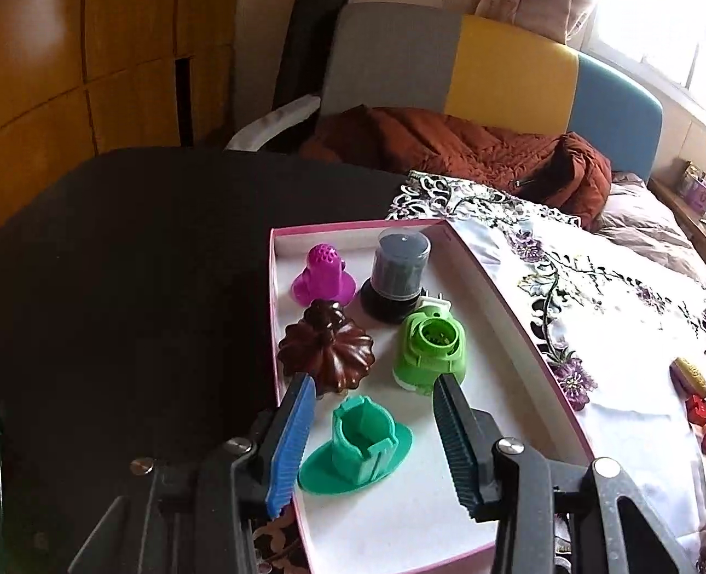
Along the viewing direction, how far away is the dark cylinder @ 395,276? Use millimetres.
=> 263 millimetres
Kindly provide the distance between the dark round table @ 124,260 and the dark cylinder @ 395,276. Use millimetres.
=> 301 millimetres
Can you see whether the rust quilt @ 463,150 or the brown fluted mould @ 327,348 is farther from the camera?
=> The rust quilt
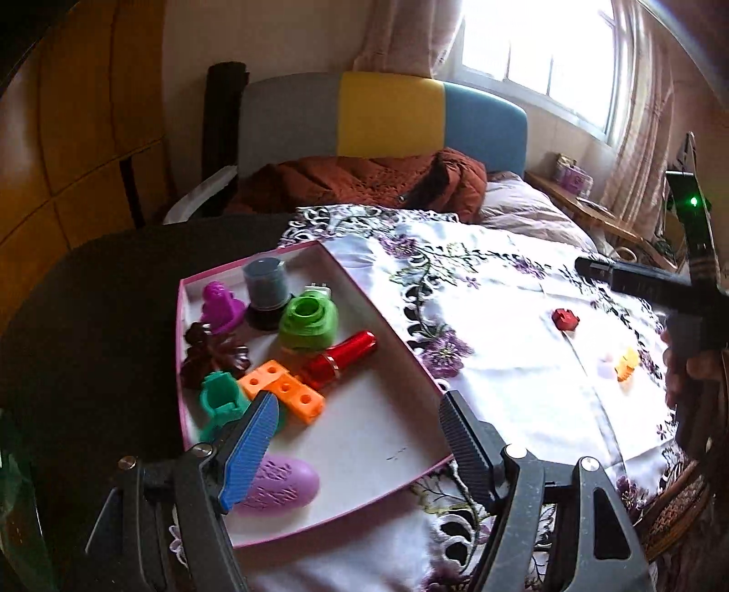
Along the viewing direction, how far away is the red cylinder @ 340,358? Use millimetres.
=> 230 millimetres
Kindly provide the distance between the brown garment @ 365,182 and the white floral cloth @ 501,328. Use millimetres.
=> 605 millimetres
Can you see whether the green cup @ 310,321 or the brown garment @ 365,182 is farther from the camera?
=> The brown garment
